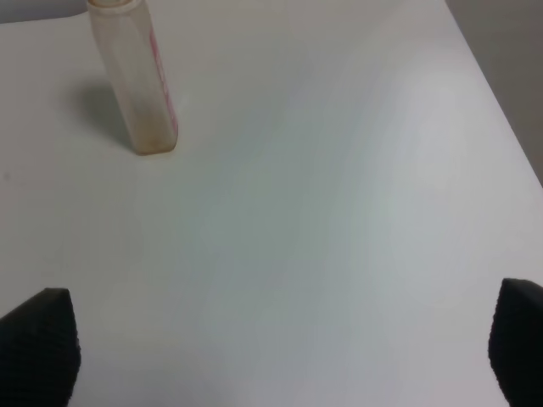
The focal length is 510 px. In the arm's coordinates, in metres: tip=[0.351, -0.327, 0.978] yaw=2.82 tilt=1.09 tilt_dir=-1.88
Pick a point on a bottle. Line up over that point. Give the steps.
Bottle: pixel (137, 78)
Where the gripper would land: below the image
Gap right in the image ≈ -0.109 m
Gap up in the image ≈ 0.276 m
Image right, in the arm's axes = (cos(yaw), sin(yaw)) = (cos(2.82), sin(2.82)) = (-0.949, 0.316)
Image up, in the arm's axes = (-sin(yaw), cos(yaw)) = (-0.316, -0.949)
Move = gap right × image right + gap up × image up = -0.109 × (-0.949, 0.316) + 0.276 × (-0.316, -0.949) = (0.016, -0.296) m
Goal = tip + move = (0.351, -0.327) + (0.016, -0.296) = (0.367, -0.623) m
Distance to move = √(0.016² + (-0.296)²) = 0.296 m
Already lined up (within 0.02 m)? 0.296 ≥ 0.02, so no
